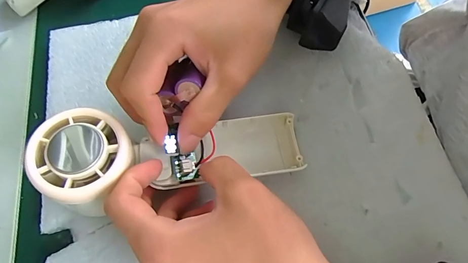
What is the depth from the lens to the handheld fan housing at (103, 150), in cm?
20.3
